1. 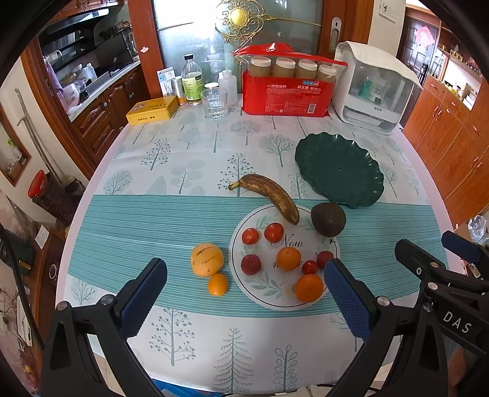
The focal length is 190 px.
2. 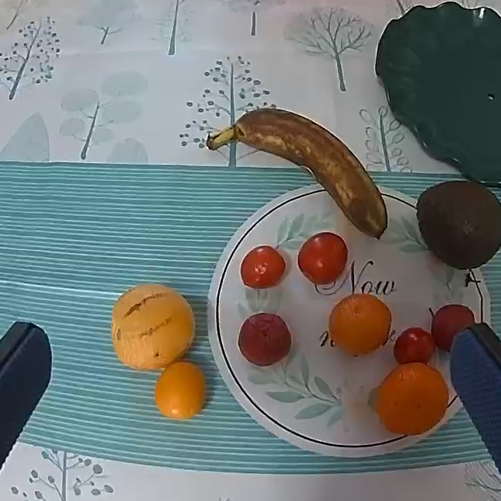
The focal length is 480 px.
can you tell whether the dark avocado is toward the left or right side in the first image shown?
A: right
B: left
A: right
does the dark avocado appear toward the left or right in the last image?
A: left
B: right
B: right
